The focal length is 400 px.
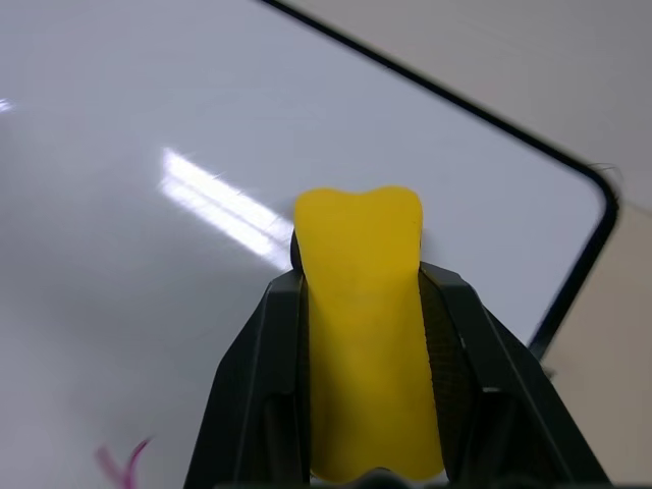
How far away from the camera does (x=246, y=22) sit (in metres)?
0.148

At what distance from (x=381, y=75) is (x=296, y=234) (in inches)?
3.01

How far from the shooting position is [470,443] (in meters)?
0.067

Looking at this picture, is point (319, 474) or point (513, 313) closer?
point (319, 474)

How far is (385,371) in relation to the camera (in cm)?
8.6

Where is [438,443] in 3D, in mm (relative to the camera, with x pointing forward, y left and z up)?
(81, -24, -41)

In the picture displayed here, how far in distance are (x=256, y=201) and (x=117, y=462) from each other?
0.282 feet

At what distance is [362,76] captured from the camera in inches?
5.57

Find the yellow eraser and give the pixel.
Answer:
(359, 337)

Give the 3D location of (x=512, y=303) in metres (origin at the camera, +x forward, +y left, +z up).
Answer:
(0.118, -0.057, -0.017)

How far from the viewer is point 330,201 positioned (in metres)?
0.105

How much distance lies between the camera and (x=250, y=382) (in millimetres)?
64

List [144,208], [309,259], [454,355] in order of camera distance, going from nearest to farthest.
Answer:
[454,355], [309,259], [144,208]

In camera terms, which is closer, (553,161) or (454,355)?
(454,355)

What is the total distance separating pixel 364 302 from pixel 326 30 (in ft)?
0.363

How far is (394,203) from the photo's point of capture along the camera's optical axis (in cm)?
10.5

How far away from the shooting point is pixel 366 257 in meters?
0.096

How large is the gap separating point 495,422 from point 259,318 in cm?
4.4
